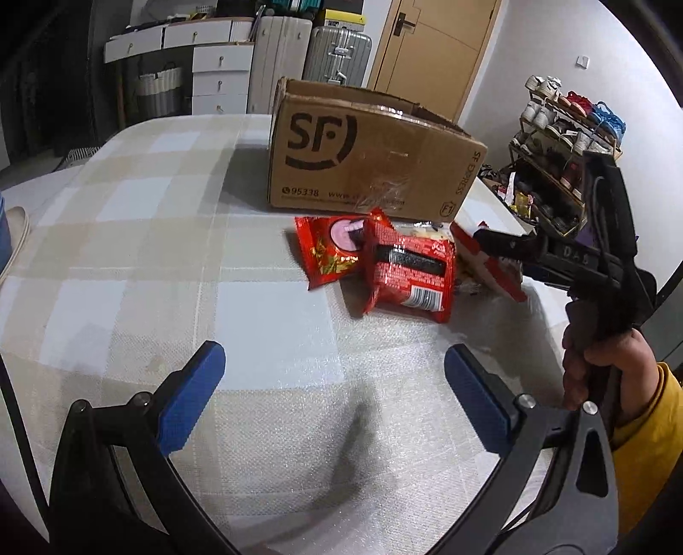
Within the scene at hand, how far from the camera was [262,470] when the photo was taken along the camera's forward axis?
0.121 metres

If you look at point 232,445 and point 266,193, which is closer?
point 232,445

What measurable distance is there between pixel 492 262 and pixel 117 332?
323mm

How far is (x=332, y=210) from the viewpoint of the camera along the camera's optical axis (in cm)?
26.9

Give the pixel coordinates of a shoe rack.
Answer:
[559, 141]

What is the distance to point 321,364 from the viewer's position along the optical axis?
17.8cm

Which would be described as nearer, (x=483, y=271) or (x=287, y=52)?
(x=483, y=271)

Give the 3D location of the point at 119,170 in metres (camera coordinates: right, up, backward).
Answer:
(-0.330, 0.152, -0.280)

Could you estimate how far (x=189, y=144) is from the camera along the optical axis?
0.353m

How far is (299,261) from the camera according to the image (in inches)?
9.33

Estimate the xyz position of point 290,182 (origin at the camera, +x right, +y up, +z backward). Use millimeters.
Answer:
(-42, 82, -236)

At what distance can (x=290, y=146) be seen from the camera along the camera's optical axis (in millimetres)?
207

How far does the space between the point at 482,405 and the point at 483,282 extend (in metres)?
0.187

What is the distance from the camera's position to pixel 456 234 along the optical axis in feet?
0.750

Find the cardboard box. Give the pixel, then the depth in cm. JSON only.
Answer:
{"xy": [367, 158], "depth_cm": 22.6}

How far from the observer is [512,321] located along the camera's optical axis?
0.798 feet

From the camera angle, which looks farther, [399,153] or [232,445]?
[399,153]

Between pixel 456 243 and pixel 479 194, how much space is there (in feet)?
0.973

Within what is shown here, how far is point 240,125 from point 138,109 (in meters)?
1.644
